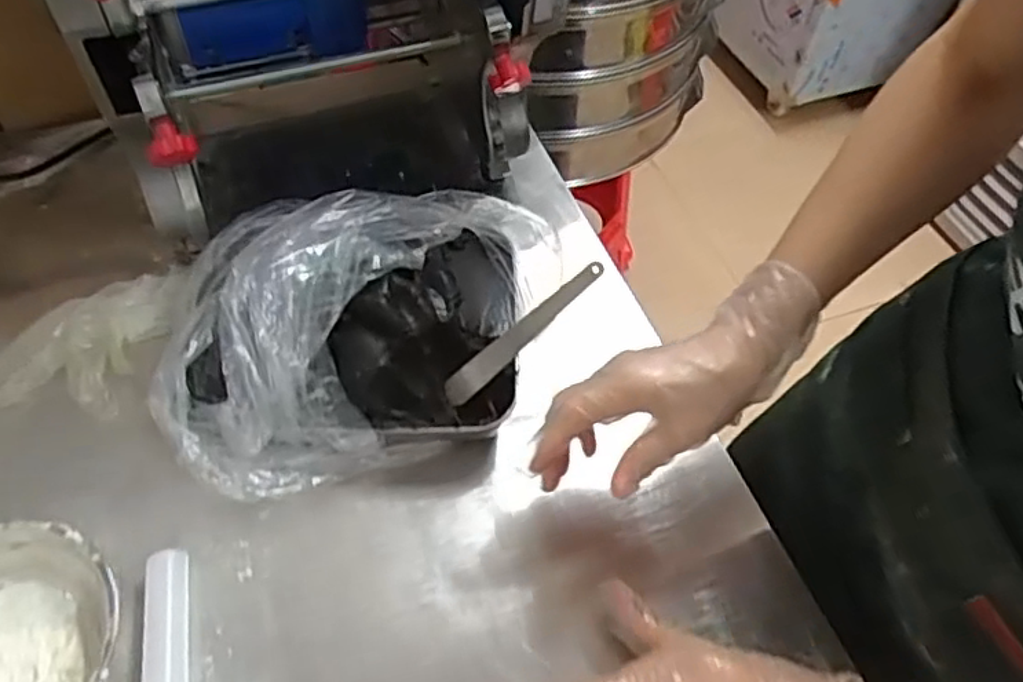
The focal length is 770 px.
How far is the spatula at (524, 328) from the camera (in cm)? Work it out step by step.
Edges: (448, 401), (598, 262)
Actual span ≈ 15.2 cm
Span in the image = √((598 − 448)² + (401 − 262)²) = 205 px
Distance from the camera = focal length × actual span ÷ span in the image = 770 × 15.2 ÷ 205 = 57.1 cm
